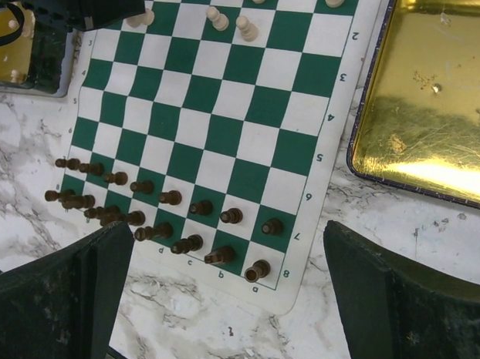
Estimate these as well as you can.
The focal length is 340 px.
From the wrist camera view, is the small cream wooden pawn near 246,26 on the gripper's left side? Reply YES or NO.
NO
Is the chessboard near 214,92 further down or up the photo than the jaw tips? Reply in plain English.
The chessboard near 214,92 is further up in the photo.
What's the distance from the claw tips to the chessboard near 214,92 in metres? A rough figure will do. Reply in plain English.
0.23 m in a straight line.
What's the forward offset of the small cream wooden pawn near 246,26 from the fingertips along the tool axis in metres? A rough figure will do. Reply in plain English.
Close to 0.24 m.
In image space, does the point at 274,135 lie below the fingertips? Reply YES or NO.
NO.
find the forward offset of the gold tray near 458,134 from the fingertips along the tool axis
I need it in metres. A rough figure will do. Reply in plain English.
Approximately 0.12 m.
